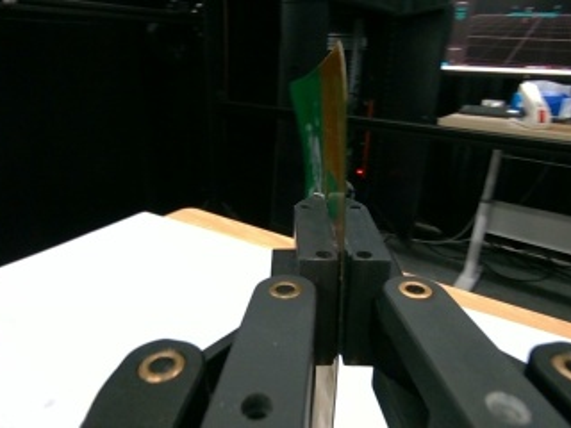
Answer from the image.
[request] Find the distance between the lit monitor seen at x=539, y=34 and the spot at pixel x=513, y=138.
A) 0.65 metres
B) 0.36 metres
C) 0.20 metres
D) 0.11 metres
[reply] A
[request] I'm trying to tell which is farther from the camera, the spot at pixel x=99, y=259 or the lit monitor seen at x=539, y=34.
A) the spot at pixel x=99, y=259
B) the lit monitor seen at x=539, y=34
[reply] B
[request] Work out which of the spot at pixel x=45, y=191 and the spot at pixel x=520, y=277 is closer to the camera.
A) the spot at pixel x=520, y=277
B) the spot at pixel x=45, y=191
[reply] B
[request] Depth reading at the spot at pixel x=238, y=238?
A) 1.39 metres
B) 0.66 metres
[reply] B
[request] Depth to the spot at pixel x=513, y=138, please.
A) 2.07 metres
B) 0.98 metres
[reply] B
